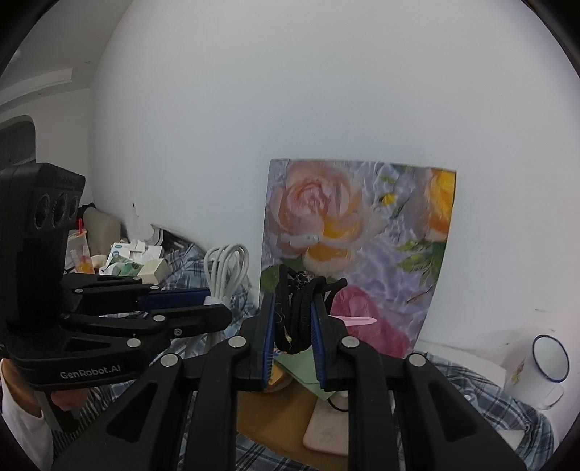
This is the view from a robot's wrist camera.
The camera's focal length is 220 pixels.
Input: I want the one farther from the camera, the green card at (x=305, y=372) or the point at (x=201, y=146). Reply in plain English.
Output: I think the point at (x=201, y=146).
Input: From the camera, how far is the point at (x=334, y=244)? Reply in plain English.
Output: It's 31.7 centimeters away.
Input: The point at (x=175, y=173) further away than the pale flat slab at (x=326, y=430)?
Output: yes
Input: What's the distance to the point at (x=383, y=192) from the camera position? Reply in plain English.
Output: It's roughly 26.4 centimeters from the lens.
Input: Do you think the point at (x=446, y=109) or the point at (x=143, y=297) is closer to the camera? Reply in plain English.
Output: The point at (x=143, y=297) is in front.
